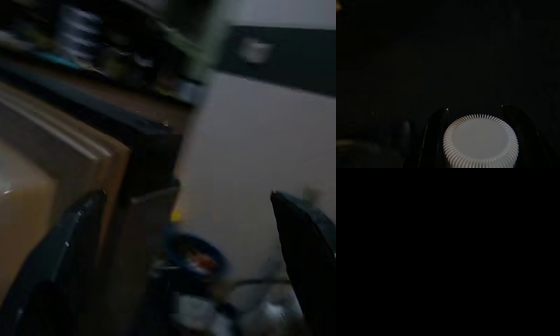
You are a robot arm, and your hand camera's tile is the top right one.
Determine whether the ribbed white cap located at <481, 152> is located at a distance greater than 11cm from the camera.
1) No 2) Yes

1

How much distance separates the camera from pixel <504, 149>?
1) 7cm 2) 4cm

1

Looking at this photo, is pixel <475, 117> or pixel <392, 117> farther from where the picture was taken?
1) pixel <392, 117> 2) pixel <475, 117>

1

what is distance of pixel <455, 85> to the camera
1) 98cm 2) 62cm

2

